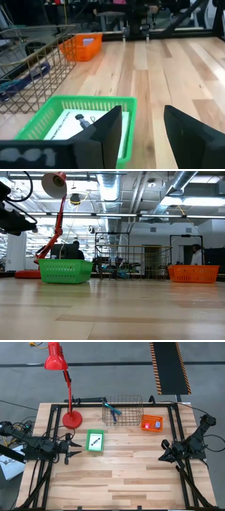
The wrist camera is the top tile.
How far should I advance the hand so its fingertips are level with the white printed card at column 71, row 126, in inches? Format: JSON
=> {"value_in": 4.1}
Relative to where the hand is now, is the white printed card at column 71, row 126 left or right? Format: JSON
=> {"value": "left"}
